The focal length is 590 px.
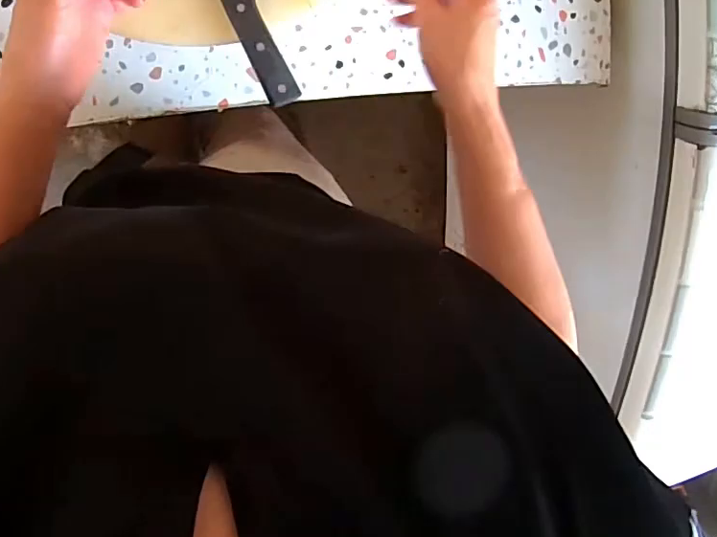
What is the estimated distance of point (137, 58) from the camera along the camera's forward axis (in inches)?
20.97

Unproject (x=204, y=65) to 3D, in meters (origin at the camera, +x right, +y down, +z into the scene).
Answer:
(-0.151, -0.205, 0.556)

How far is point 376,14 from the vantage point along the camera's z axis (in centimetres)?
56.8

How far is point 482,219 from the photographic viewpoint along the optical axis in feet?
1.415

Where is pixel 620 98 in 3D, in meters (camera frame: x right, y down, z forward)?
(0.346, -0.205, 0.684)

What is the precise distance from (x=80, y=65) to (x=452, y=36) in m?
0.263

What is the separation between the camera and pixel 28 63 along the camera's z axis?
292 millimetres

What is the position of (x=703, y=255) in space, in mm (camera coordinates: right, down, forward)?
(427, -6, 635)

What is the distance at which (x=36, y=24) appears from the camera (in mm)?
285

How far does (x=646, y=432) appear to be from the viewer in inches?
29.97

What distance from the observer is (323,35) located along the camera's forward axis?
1.869 ft

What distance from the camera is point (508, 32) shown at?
609 millimetres

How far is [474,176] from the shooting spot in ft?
1.397
